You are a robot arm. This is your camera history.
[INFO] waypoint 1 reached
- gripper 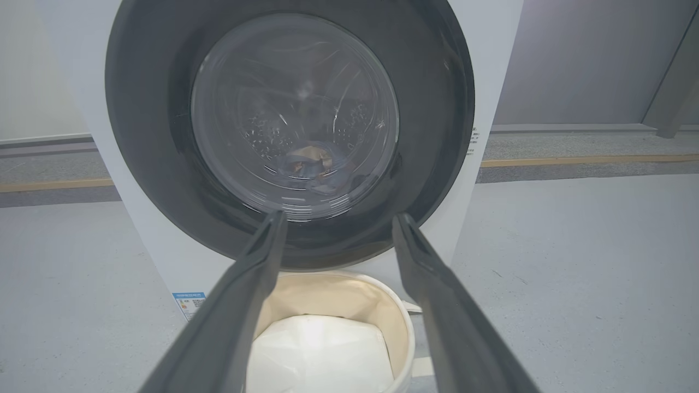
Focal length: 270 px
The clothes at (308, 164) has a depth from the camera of 450 mm.
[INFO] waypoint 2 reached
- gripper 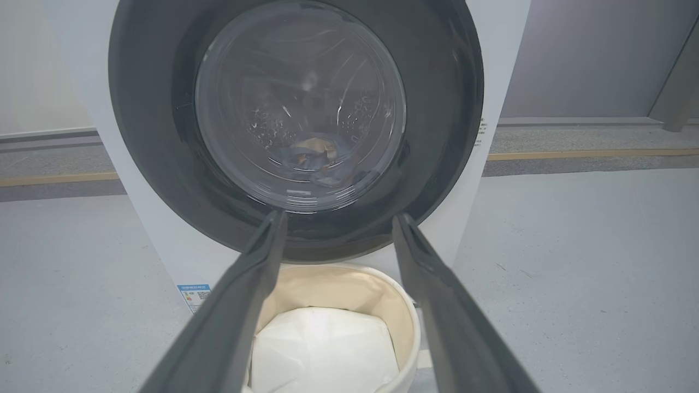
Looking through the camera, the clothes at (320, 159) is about 446 mm away.
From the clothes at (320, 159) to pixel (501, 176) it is 1098 mm.
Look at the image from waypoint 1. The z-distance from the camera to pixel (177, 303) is 548 mm.
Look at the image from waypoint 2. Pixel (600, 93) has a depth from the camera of 1399 mm.
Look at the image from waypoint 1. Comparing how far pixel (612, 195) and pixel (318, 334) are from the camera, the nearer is pixel (318, 334).
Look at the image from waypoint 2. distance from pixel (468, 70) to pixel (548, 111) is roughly 1484 mm
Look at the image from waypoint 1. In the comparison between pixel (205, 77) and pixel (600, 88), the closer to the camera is pixel (205, 77).
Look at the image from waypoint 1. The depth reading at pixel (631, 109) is 1488 mm.
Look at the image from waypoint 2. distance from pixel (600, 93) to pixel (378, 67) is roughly 1754 mm
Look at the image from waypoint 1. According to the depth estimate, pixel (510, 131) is 1477 mm from the camera.
